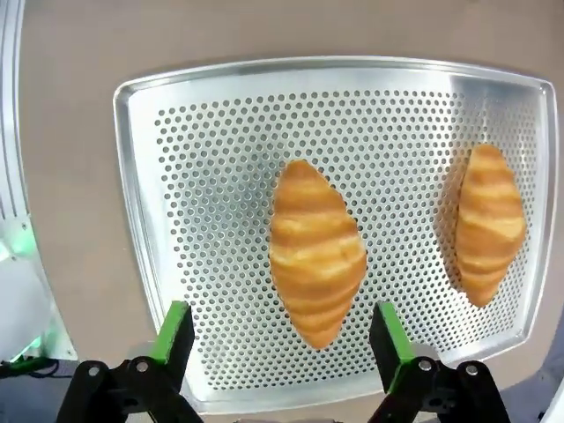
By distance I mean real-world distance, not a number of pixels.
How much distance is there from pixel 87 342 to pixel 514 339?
0.477 meters

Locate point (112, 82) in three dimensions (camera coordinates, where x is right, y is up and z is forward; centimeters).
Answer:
(-13.2, 10.5, 20.6)

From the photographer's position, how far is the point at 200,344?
26.3cm

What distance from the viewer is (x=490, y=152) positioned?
215mm

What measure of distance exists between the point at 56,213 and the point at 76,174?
0.042 meters

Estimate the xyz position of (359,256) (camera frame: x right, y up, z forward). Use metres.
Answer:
(0.051, -0.026, 0.210)

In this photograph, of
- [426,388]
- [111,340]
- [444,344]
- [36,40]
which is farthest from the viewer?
[444,344]

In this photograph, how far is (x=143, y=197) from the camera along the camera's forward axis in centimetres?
22.9

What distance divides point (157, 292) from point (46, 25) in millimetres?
260

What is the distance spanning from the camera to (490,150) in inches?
8.52

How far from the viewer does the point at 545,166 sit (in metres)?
0.248

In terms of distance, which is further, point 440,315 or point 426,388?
point 440,315

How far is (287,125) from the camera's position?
0.743 feet

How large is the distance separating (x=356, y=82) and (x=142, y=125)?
0.163 m

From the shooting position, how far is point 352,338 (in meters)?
0.271

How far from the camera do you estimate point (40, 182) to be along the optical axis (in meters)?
0.218

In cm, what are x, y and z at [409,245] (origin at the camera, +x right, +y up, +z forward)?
(10.7, -2.4, 25.6)

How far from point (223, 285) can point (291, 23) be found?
0.691 ft

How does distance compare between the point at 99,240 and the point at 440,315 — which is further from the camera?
the point at 440,315

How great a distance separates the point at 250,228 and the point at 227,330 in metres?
0.094

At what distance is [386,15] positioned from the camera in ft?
0.685

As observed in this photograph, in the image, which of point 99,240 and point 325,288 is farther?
point 99,240

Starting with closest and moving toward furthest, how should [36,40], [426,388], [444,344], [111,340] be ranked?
[426,388] → [36,40] → [111,340] → [444,344]
